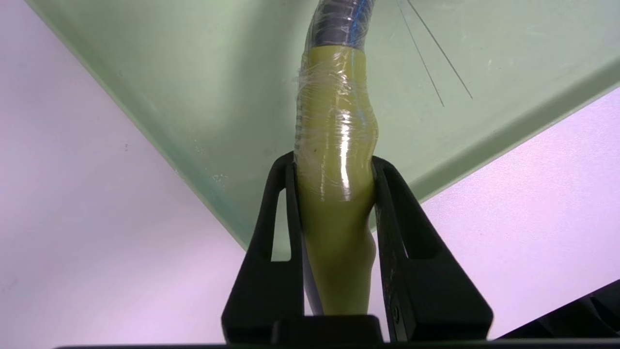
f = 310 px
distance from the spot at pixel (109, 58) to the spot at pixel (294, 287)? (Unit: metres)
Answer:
Roughly 0.147 m in a straight line.
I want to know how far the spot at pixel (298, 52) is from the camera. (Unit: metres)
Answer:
Somewhere near 0.159 m.
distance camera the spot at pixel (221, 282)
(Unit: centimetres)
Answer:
I'd estimate 20.7 cm.
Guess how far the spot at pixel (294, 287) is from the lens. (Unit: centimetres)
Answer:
10.1 cm from the camera.
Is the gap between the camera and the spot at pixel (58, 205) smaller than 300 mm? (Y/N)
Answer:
Y
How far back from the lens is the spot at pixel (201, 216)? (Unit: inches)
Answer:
Close to 7.5 in.
